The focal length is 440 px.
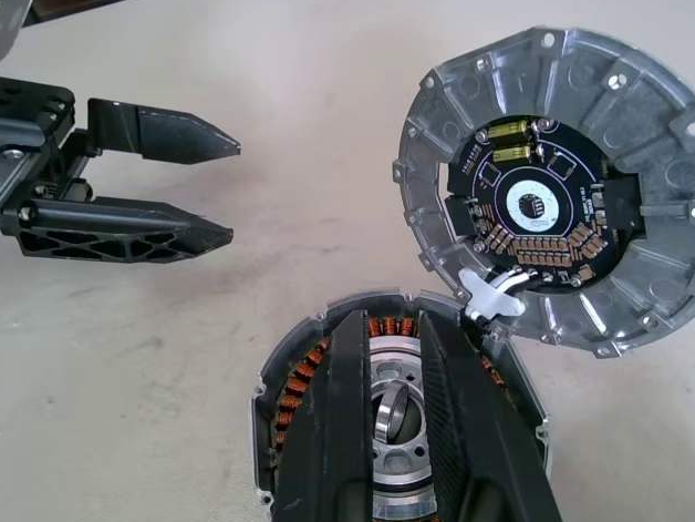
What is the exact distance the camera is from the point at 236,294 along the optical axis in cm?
21.1

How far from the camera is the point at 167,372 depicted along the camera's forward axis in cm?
18.8

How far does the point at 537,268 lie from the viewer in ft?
0.414

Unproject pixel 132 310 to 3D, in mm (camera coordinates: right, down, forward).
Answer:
(-104, 24, 212)

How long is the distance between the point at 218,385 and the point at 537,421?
0.399 feet

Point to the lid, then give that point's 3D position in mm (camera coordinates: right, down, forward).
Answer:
[548, 206], at (53, -14, 115)

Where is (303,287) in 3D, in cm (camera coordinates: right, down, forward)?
(-2.1, 1.2, 21.0)

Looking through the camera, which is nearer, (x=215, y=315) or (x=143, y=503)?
(x=143, y=503)

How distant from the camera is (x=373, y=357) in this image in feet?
0.426

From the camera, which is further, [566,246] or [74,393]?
[74,393]

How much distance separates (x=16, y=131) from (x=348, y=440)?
0.182 meters

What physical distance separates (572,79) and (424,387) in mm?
72

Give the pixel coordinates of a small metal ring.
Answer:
[390, 419]

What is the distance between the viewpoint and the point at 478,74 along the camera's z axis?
0.350 feet

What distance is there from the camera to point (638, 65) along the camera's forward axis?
0.275 feet

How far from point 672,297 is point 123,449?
0.607 feet

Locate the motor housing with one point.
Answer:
(293,406)

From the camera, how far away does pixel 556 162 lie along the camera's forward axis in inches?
4.22

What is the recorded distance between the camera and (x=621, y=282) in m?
0.106

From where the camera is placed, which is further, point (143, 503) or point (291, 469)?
point (143, 503)
